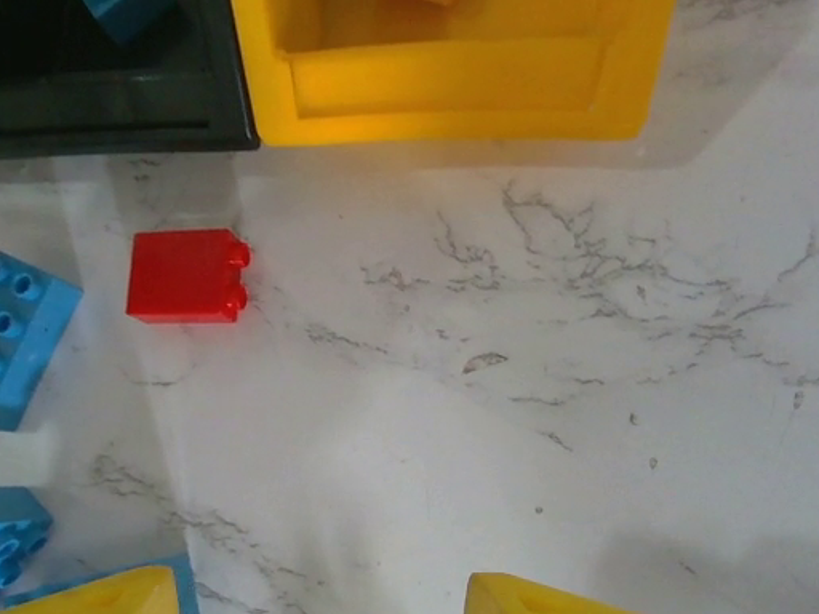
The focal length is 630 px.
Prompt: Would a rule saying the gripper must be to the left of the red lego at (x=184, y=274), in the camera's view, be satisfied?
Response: no

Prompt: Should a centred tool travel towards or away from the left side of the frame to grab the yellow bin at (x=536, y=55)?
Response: away from

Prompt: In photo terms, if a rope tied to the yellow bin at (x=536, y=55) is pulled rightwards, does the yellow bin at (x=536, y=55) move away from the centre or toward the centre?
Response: away from the centre

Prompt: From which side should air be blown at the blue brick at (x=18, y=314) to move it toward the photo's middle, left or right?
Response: left

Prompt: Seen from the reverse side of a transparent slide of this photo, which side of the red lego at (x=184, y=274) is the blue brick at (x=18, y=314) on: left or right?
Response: right

